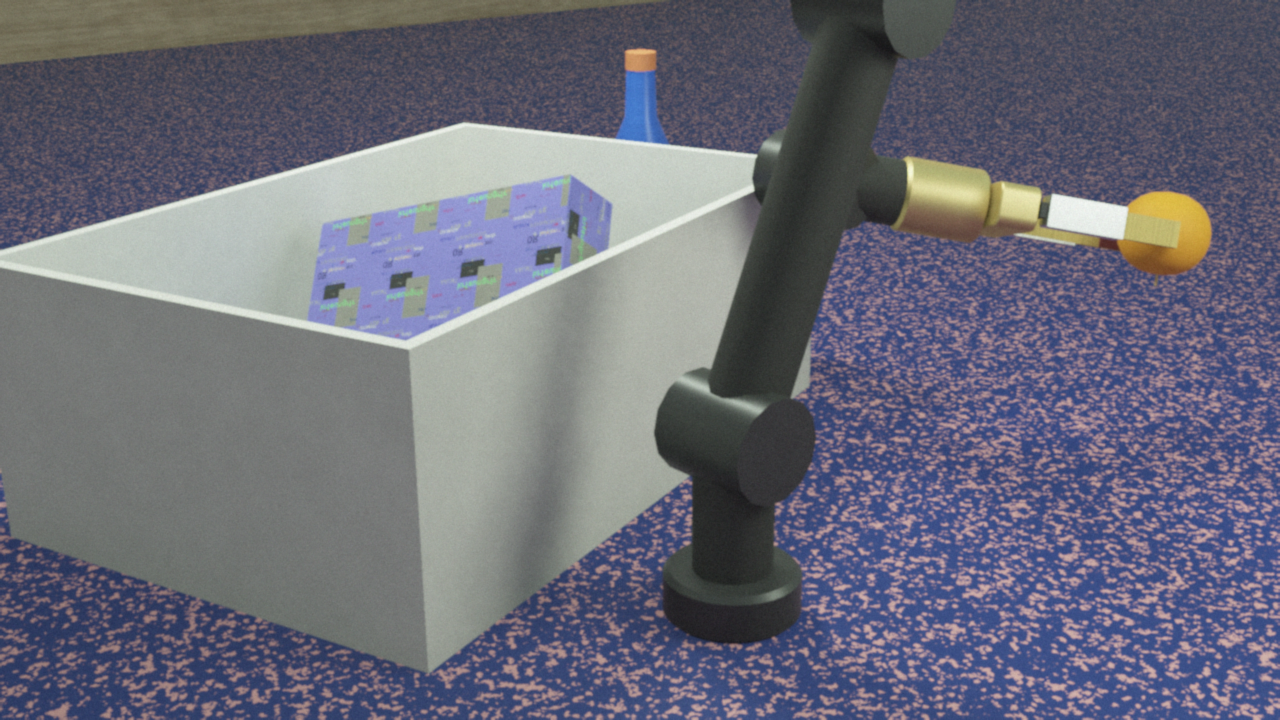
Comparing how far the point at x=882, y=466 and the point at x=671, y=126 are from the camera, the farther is the point at x=671, y=126.
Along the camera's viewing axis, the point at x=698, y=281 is 1.2 m out.
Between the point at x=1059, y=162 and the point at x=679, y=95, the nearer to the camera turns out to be the point at x=1059, y=162.
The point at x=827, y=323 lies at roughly 1.6 m from the camera.
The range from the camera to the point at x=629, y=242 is 1.1 m.
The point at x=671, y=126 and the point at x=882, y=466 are 1.5 m apart.
